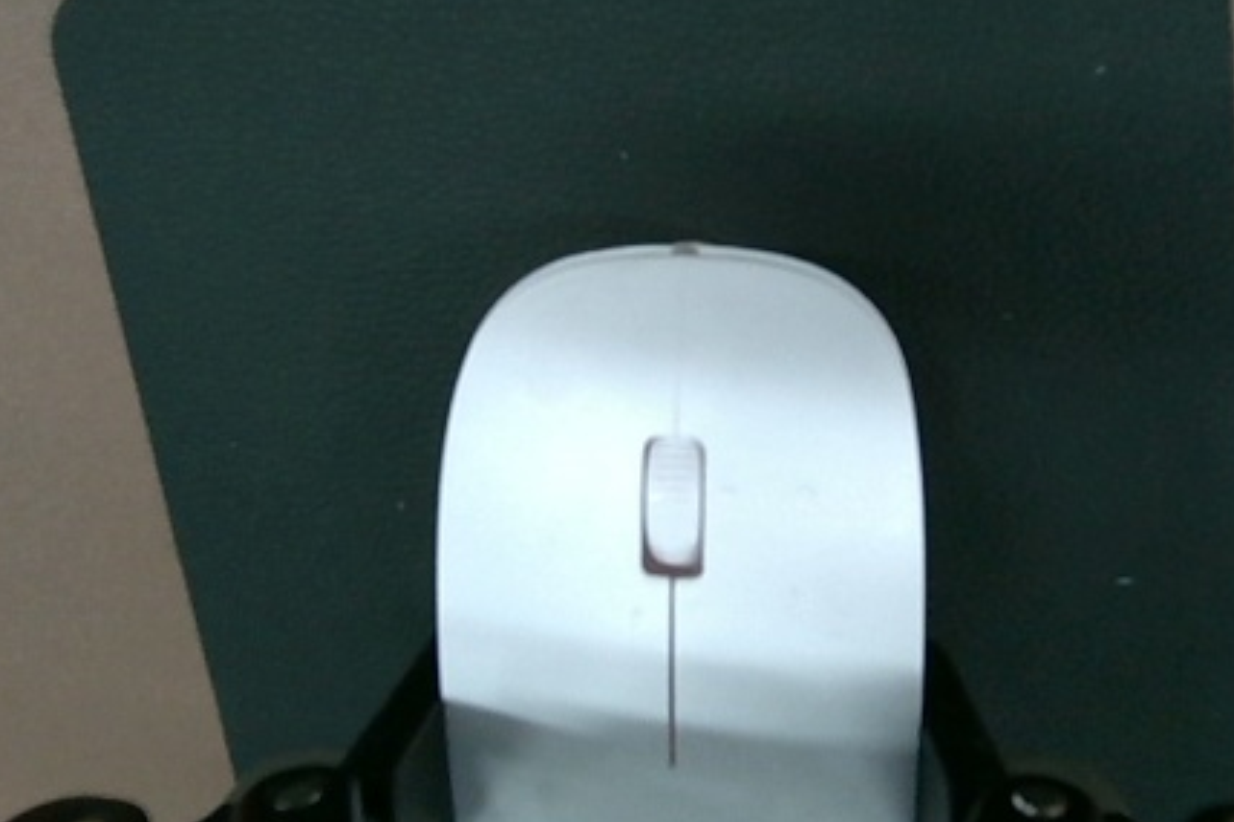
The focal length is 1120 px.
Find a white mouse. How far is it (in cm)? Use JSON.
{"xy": [681, 511], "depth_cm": 12.2}
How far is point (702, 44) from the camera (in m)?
0.152
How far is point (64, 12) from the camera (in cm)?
15.5
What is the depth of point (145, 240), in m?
0.161
